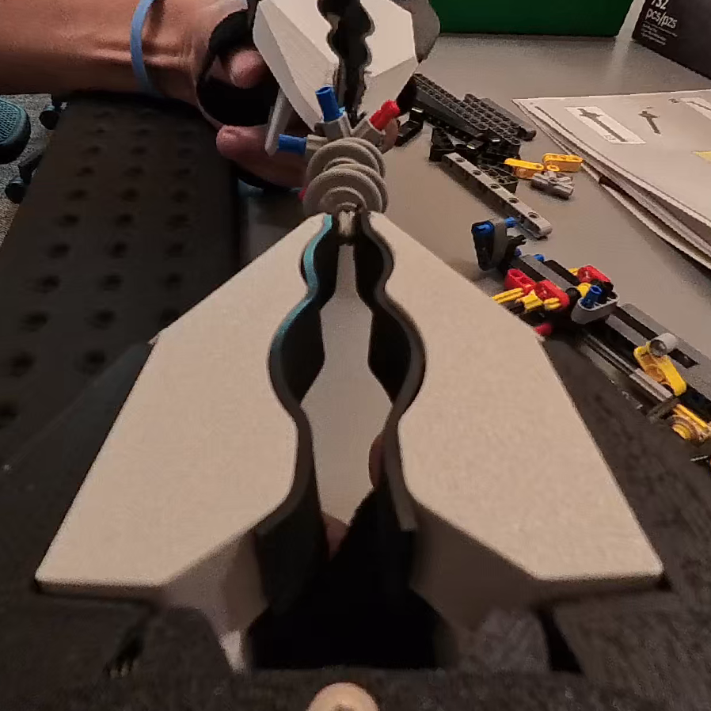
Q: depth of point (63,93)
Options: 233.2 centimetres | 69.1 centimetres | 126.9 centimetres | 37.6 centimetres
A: 37.6 centimetres
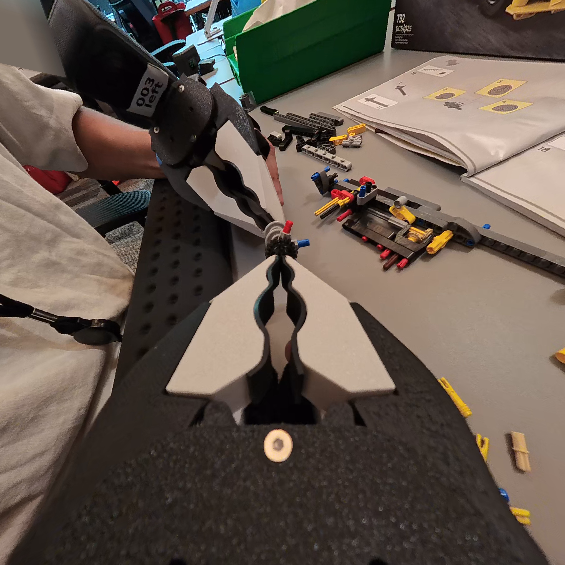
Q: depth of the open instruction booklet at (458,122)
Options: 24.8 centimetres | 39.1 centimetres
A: 24.8 centimetres
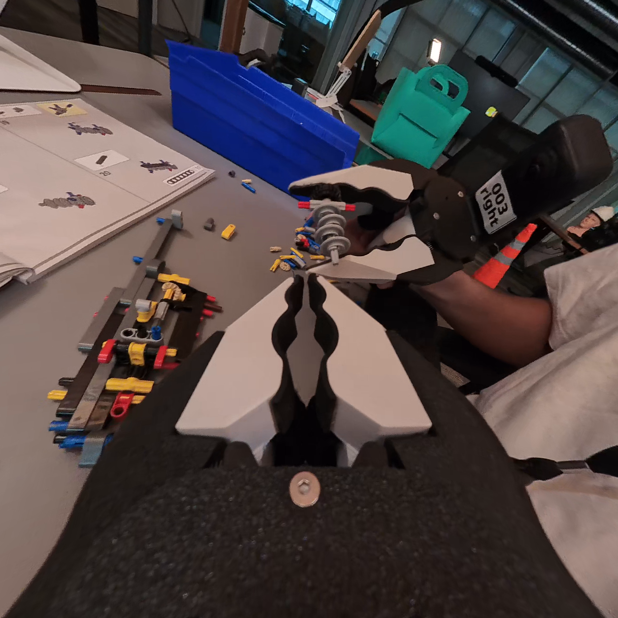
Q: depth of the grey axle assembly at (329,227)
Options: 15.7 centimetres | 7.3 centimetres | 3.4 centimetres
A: 15.7 centimetres
